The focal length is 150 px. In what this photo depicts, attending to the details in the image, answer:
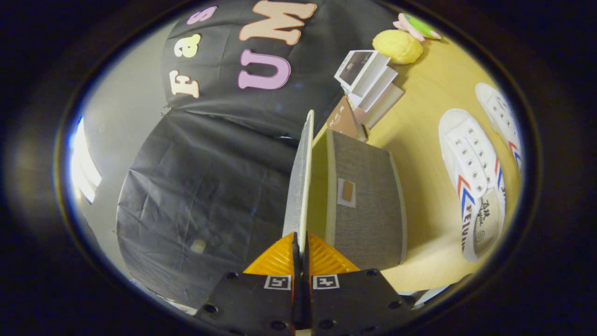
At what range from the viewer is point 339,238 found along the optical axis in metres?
0.16

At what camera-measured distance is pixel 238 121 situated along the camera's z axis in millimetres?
992

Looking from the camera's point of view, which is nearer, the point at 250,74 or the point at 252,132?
the point at 250,74

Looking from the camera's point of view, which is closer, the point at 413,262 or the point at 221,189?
the point at 413,262

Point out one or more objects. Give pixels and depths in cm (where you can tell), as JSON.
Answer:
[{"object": "wooden table", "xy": [419, 116], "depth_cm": 23.8}, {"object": "pink-and-green toy", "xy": [417, 25]}, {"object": "storage box", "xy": [364, 200], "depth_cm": 20.7}, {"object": "brown booklet", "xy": [345, 121], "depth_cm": 49.4}, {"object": "yellow lumpy ball", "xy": [398, 45]}]

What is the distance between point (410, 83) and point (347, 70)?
0.753ft

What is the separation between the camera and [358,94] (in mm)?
333

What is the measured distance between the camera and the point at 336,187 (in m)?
0.20

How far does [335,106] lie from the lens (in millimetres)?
833

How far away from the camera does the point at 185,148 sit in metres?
0.85

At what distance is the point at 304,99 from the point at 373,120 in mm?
587

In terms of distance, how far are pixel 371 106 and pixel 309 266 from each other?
0.43m

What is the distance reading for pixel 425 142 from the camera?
0.739 ft

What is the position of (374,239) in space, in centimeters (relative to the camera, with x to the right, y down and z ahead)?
(10.4, 10.7, 18.3)

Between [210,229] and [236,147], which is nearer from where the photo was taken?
[210,229]

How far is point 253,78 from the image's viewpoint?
700 mm

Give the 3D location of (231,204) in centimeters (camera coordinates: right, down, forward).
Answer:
(-41.4, 20.5, 81.4)

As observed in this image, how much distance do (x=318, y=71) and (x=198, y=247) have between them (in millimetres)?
1295
